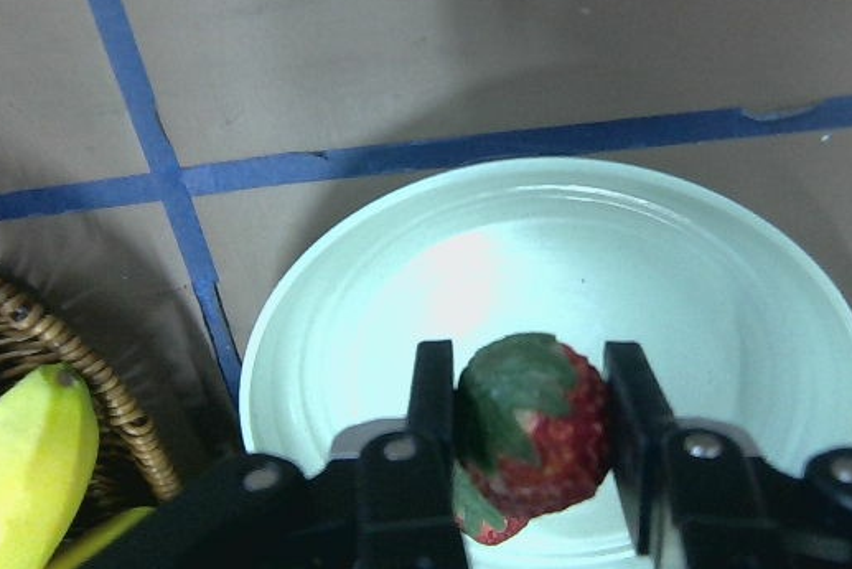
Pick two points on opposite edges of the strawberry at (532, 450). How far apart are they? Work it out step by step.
Real size ≈ 3.1 cm
Edges: (527, 335), (535, 515)
Size in the image = √((535 − 527)² + (515 − 335)²) = 180 px
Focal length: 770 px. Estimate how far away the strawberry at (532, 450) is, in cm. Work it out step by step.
Distance = focal length × real size / size in the image = 770 × 3.1 / 180 = 13.3 cm
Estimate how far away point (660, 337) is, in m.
0.25
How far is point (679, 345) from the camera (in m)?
0.25
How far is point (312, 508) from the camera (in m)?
0.11
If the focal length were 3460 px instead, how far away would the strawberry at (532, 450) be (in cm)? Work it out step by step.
Distance = focal length × real size / size in the image = 3460 × 3.1 / 180 = 59.6 cm
